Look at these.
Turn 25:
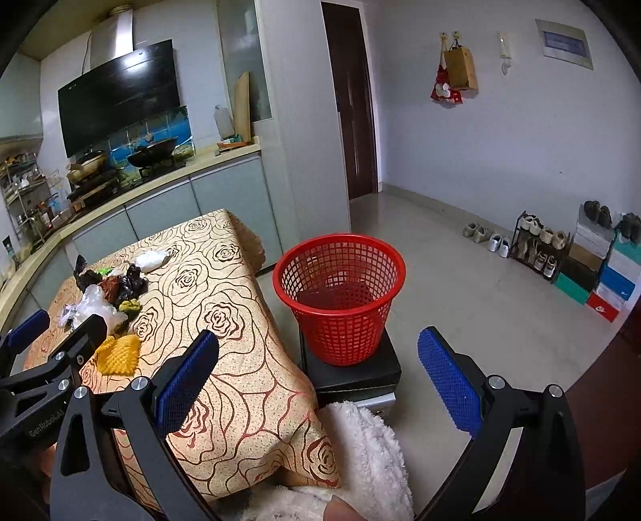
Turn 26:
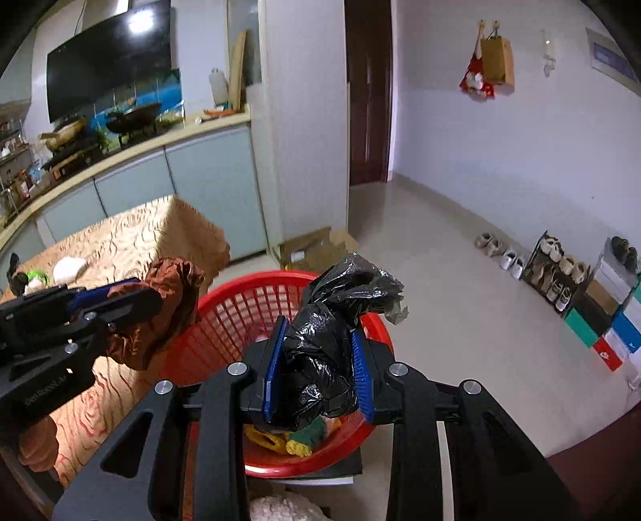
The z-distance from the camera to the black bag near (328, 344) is 94 mm.
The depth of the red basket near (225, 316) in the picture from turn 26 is 256 mm.
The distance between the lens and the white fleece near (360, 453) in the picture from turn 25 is 242 mm.
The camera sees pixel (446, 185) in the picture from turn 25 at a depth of 1802 mm.
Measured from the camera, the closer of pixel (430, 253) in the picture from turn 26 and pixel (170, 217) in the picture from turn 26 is pixel (170, 217) in the picture from turn 26.
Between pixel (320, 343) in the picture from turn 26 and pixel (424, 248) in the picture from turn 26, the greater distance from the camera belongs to pixel (424, 248) in the picture from turn 26.
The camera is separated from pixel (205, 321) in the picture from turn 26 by 235 mm.
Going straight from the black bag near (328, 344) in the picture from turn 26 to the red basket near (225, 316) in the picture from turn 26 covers 196 mm.
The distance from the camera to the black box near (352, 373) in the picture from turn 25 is 419 mm.
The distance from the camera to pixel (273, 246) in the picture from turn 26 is 1232 mm.
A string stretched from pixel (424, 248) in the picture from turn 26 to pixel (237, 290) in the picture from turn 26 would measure 1344 mm.
